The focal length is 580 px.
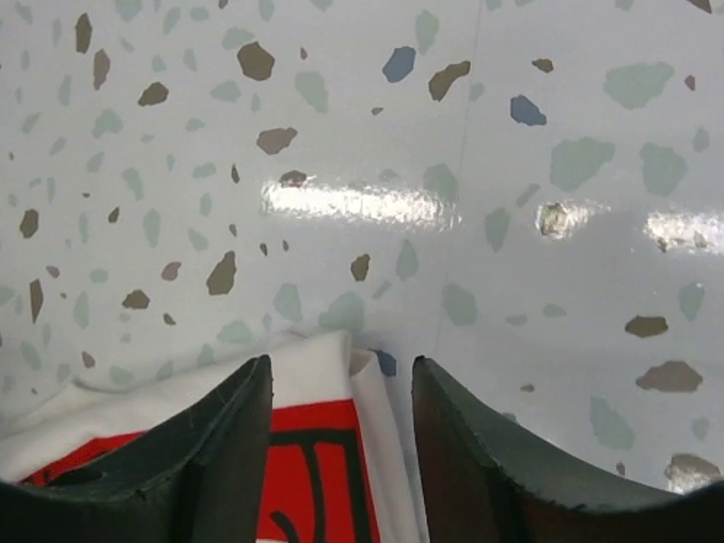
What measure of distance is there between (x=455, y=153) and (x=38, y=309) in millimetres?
259

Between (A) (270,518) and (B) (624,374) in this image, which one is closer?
(B) (624,374)

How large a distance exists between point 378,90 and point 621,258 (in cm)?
12.0

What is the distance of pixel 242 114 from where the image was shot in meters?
0.274

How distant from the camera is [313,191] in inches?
10.31

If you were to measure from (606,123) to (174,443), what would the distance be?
0.637 ft

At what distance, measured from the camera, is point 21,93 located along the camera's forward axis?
328mm

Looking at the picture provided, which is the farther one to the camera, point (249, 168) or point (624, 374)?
point (249, 168)

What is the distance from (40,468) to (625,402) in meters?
0.280

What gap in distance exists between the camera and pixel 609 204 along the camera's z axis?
0.217 metres

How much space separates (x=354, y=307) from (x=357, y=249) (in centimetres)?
2.6

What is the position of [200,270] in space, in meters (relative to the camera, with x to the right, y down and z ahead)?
(-0.082, -0.001, 0.287)

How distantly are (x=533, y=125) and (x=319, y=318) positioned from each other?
12.2cm

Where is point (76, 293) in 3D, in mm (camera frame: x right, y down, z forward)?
(-163, 12, 320)

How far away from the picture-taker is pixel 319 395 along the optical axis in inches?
9.16

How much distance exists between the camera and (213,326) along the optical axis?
0.286 metres

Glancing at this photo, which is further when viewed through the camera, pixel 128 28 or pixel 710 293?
pixel 128 28

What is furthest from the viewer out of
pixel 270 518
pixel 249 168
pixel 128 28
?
pixel 128 28

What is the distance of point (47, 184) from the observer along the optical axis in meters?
0.324

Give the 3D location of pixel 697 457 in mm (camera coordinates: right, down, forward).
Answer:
(123, 69, 209)

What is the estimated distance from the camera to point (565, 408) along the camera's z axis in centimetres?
22.5

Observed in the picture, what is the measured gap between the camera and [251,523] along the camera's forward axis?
0.114m

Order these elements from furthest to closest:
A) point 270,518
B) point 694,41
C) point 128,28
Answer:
point 128,28, point 270,518, point 694,41
